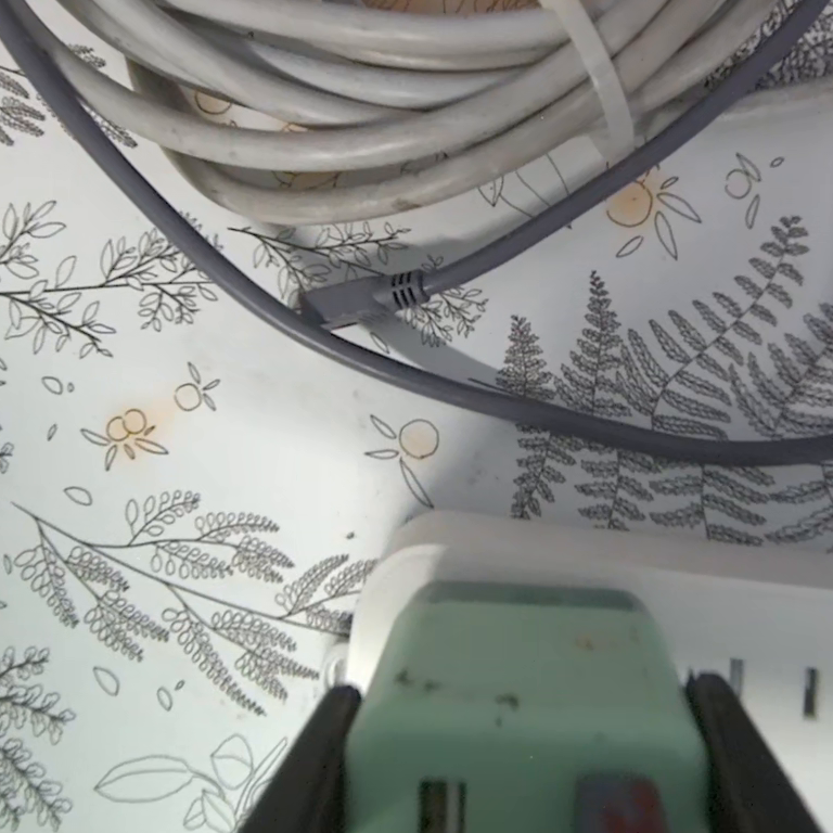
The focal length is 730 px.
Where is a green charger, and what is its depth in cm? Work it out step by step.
Location: (522, 694)
Edges: (345, 768), (708, 768)
Size in the image = 708 - 345 = 363 px
Real size ≈ 3.6 cm
Depth = focal length · real size / size in the image = 730 · 3.6 / 363 = 7.2 cm
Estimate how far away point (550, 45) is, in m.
0.14
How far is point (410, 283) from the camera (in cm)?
15.6
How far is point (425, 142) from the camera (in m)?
0.14
